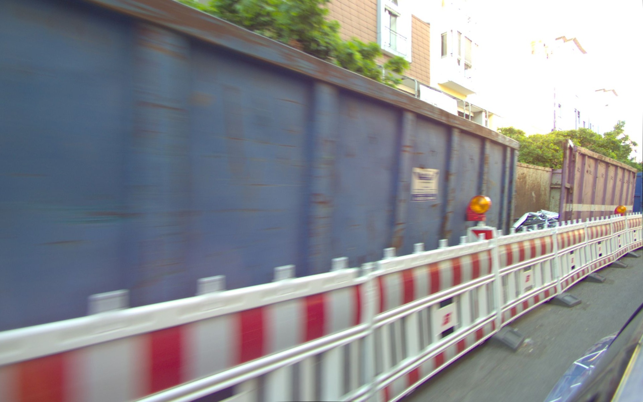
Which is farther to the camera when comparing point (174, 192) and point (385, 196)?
point (385, 196)

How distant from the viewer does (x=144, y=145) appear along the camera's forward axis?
133 centimetres

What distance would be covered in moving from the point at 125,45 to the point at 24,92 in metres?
0.36

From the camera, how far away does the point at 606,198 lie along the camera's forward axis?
28.8 feet

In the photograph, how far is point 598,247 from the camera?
692cm

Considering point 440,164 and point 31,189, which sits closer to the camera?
point 31,189

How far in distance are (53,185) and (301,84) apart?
3.72ft

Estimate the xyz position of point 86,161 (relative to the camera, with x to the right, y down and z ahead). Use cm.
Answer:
(-88, -13, 127)

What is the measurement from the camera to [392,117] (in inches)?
103

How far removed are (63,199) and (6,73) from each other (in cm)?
43

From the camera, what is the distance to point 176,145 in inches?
52.5

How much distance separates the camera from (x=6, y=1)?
3.58 ft

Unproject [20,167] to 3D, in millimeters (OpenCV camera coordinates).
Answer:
(-1018, -99, 1141)

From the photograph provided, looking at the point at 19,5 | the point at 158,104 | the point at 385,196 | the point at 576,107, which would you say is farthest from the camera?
the point at 576,107

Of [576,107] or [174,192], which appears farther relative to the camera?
[576,107]

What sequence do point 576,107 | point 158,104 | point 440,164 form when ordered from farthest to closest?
1. point 576,107
2. point 440,164
3. point 158,104

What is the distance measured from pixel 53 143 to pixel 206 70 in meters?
0.60

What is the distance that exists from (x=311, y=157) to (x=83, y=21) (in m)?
1.14

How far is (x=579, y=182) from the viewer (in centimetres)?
741

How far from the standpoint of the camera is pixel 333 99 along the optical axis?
7.12 feet

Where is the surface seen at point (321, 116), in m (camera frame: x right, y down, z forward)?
(0.02, -0.43, 1.85)

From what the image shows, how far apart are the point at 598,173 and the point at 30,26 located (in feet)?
34.5

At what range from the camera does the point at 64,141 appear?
1.21 m
